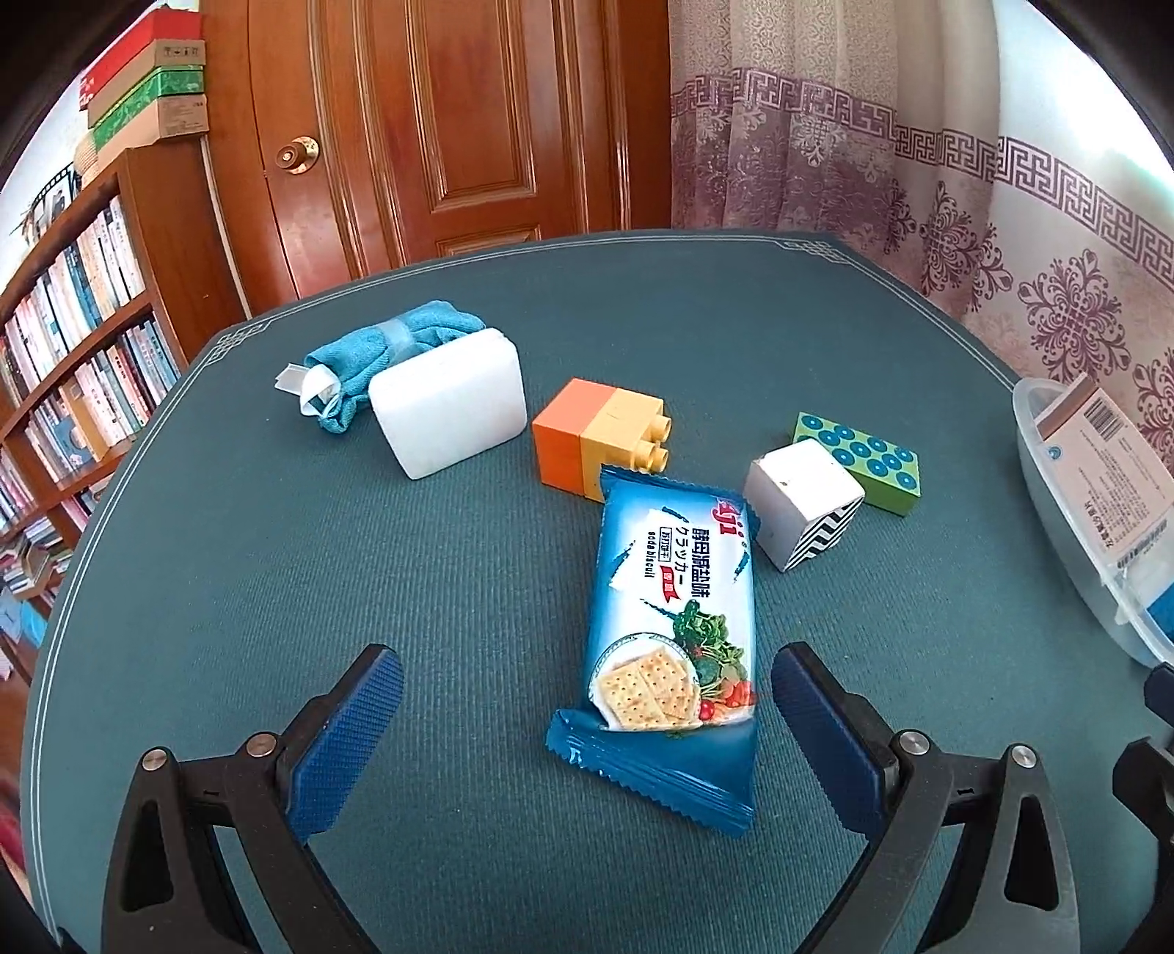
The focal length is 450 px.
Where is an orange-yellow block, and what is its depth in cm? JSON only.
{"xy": [593, 425], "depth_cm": 15.3}
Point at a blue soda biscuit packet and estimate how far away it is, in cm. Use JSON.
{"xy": [666, 723], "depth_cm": 9.8}
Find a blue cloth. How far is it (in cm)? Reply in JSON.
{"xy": [365, 352], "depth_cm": 19.3}
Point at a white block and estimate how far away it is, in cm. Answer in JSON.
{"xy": [446, 405], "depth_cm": 16.7}
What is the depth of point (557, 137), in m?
0.575
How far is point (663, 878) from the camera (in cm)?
8.8
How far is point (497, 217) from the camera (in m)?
0.663
